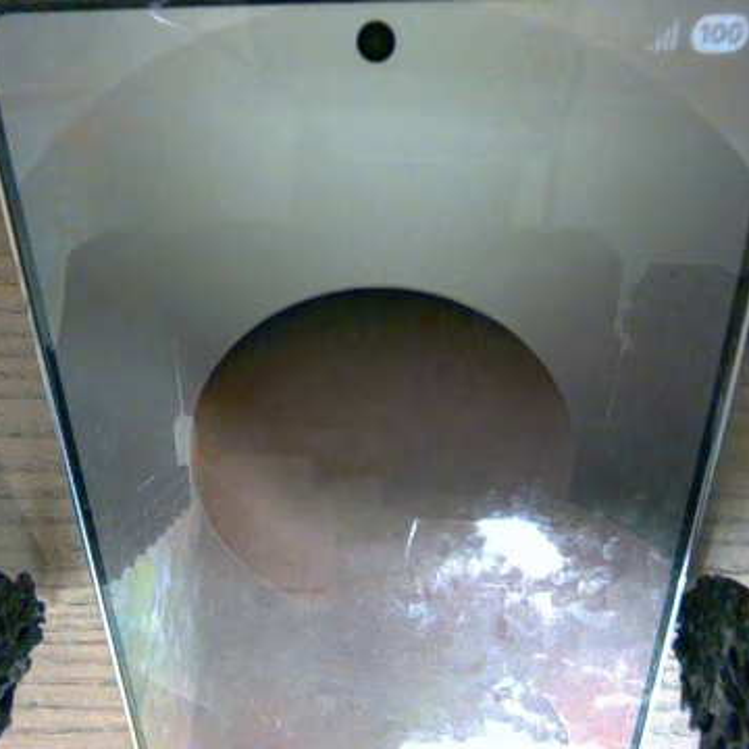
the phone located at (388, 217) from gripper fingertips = 0.056 meters.
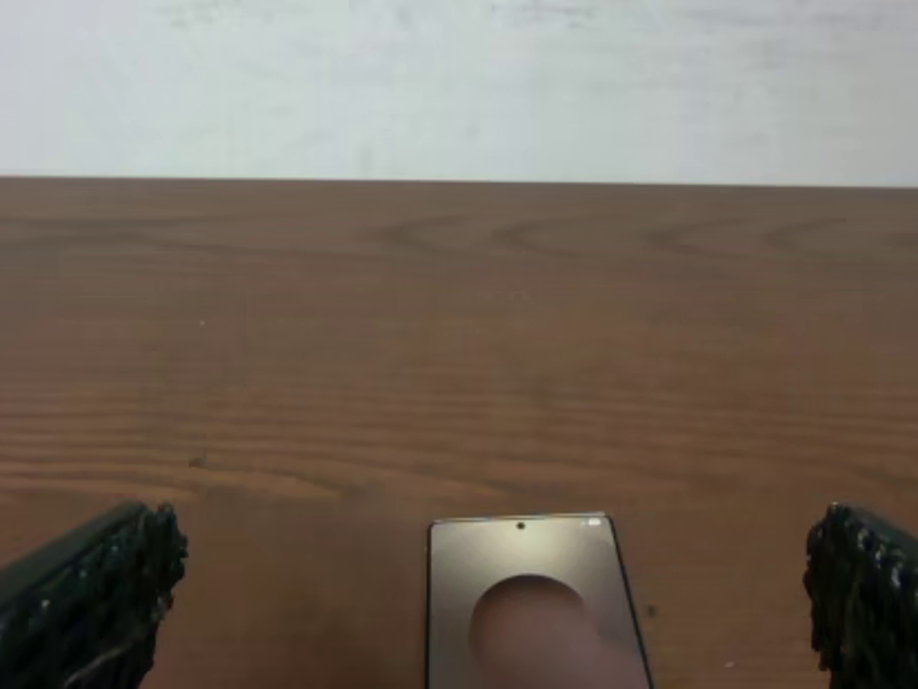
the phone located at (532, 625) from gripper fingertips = 0.194 meters.
